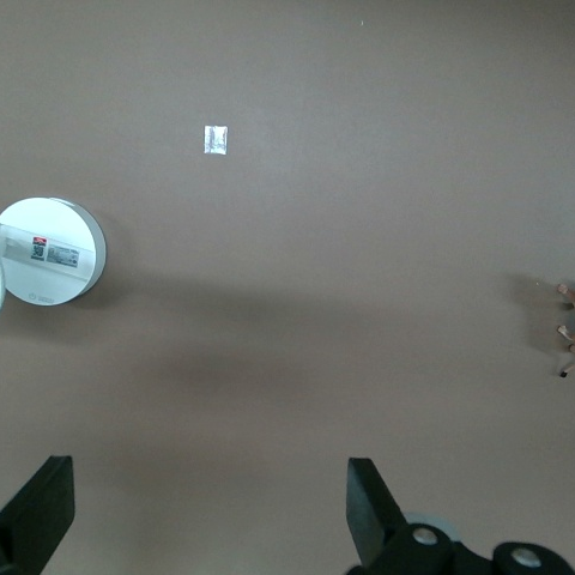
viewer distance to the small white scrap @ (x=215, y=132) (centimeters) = 51
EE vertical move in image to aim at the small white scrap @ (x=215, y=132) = up
